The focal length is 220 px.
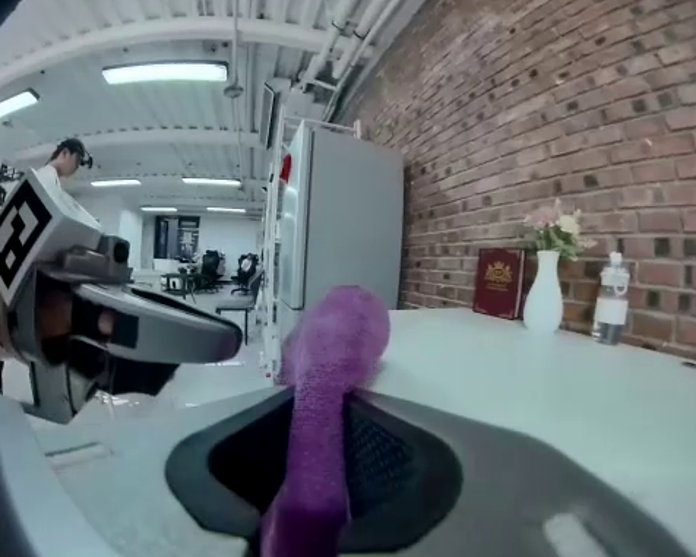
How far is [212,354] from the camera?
11.6cm

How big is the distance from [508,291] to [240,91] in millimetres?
2469

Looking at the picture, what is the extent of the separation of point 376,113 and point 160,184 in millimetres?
4500

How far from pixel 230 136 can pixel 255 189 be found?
1213 millimetres

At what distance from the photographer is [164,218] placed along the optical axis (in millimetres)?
3453

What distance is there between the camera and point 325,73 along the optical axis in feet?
4.965

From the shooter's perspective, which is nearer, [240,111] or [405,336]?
[405,336]

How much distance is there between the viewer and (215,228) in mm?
3874

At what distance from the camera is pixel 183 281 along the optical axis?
3050 millimetres

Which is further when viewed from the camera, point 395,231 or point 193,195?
point 193,195

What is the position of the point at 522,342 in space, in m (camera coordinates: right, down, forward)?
(0.370, 0.133, 0.401)

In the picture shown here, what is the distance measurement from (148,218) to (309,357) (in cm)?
536.8

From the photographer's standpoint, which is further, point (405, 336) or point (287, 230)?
point (287, 230)

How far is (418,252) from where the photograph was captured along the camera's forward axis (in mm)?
1087

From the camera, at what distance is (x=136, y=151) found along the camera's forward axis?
2.561m

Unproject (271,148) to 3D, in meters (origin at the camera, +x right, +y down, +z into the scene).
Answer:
(-1.096, -1.939, 2.861)

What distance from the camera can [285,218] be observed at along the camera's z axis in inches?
43.43

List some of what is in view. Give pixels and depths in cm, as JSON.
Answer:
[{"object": "cloth", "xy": [323, 423], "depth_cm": 8.3}]
